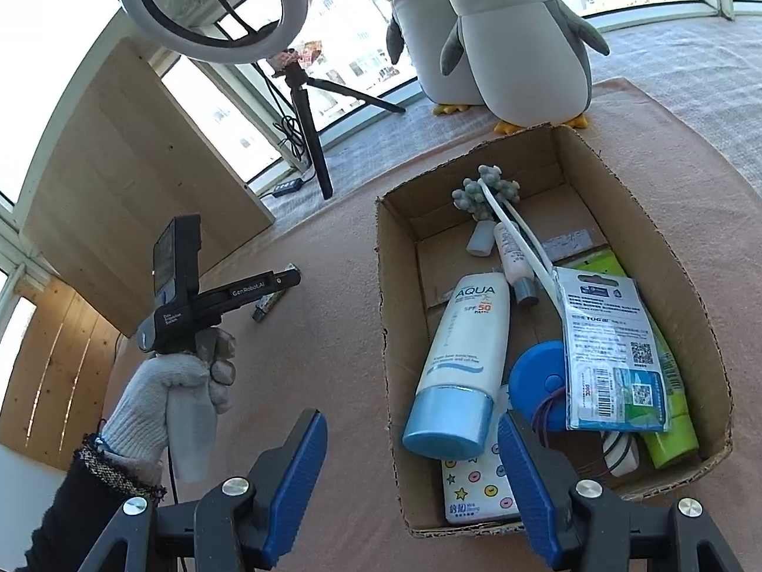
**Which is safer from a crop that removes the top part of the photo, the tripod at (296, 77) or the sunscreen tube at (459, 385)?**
the sunscreen tube

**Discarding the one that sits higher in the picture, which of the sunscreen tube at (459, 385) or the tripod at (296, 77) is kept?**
the sunscreen tube

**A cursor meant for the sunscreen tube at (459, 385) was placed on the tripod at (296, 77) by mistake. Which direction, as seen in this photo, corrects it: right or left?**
right

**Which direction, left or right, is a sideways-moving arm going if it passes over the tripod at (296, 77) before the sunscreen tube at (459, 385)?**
right

